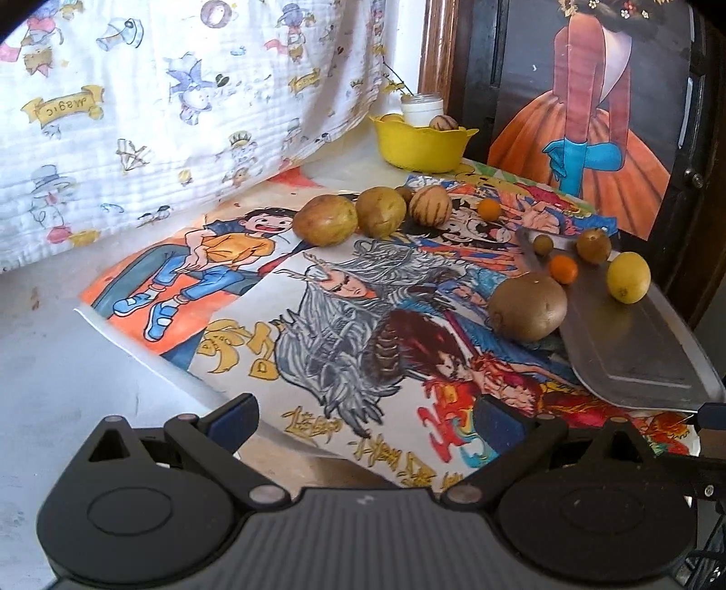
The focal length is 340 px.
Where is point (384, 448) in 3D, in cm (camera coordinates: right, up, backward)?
(0.9, -6.2, -14.7)

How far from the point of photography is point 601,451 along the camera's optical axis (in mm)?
65

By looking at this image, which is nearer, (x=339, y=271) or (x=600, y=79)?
(x=339, y=271)

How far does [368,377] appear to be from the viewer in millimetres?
185

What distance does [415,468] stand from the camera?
0.473 feet

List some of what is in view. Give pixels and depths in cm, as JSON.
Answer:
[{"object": "printed cloth", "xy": [159, 114], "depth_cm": 21.2}, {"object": "white jar", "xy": [423, 107], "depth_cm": 52.4}, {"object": "yellow bowl", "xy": [422, 145], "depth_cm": 54.6}, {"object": "small orange", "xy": [489, 209], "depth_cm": 42.9}]

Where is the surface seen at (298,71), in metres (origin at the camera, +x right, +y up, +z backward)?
(-0.085, 0.306, -0.337)

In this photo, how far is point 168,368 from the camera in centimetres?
18.7

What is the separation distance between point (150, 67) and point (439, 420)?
0.342 metres

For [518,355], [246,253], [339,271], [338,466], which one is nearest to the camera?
[338,466]

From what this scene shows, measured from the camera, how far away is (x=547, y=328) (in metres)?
0.213

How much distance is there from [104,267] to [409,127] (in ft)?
1.683

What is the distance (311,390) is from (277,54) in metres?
0.367

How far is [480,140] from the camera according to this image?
85.7cm

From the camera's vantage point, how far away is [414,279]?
0.292m

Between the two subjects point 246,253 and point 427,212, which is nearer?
point 246,253

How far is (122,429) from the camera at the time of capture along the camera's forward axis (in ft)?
0.246

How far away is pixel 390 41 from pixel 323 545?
847 millimetres
